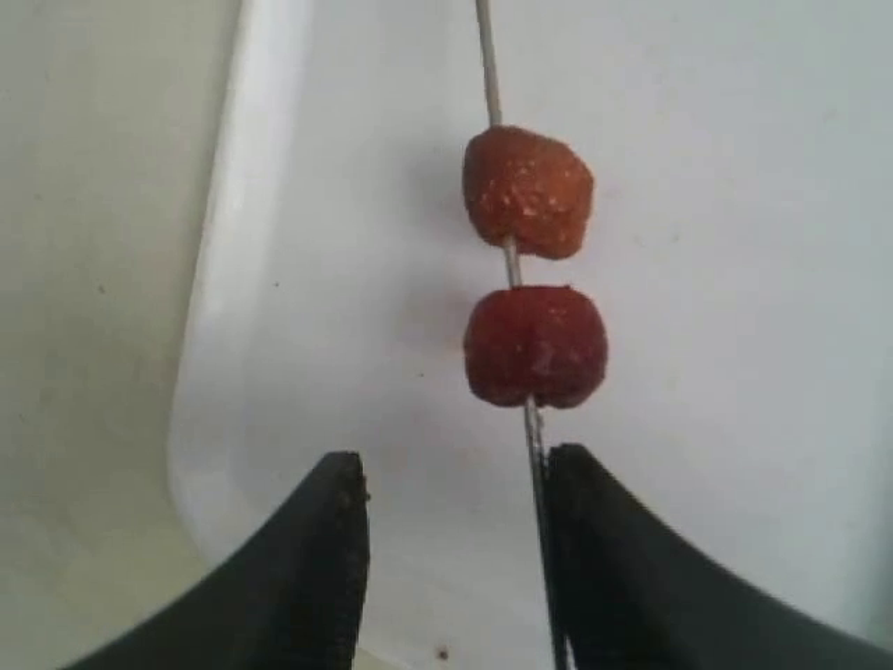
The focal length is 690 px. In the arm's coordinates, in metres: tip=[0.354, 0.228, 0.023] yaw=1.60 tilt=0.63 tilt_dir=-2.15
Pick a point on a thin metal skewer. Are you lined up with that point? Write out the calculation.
Thin metal skewer: pixel (540, 475)
Spot straight below the gripper: (534, 460)
Gap right in the picture ≈ 0.016 m
Gap up in the picture ≈ 0.007 m (measured parallel to the ground, though from here the point appears below the landing spot)
Picture right, in the arm's axes = (cos(yaw), sin(yaw)) = (cos(1.60), sin(1.60)) = (-0.029, 1.000)
Picture up, in the arm's axes = (-sin(yaw), cos(yaw)) = (-1.000, -0.029)
Move = gap right · picture right + gap up · picture up = 0.016 · (-0.029, 1.000) + 0.007 · (-1.000, -0.029) = (-0.007, 0.016) m
Goal = tip + move = (0.354, 0.228) + (-0.007, 0.016) = (0.347, 0.244) m
Length of the move = √((-0.007)² + 0.016²) = 0.017 m
Lined up (within 0.02 m)? 0.017 < 0.02, so yes
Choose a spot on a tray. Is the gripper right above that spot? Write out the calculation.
Tray: pixel (730, 124)
Spot straight below the gripper: (534, 460)
Gap right in the picture ≈ 0.038 m
Gap up in the picture ≈ 0.071 m
Picture right, in the arm's axes = (cos(yaw), sin(yaw)) = (cos(1.60), sin(1.60)) = (-0.029, 1.000)
Picture up, in the arm's axes = (-sin(yaw), cos(yaw)) = (-1.000, -0.029)
Move = gap right · picture right + gap up · picture up = 0.038 · (-0.029, 1.000) + 0.071 · (-1.000, -0.029) = (-0.072, 0.036) m
Goal = tip + move = (0.354, 0.228) + (-0.072, 0.036) = (0.282, 0.264) m
Length of the move = √((-0.072)² + 0.036²) = 0.080 m
Lined up (within 0.02 m)? 0.080 ≥ 0.02, so no
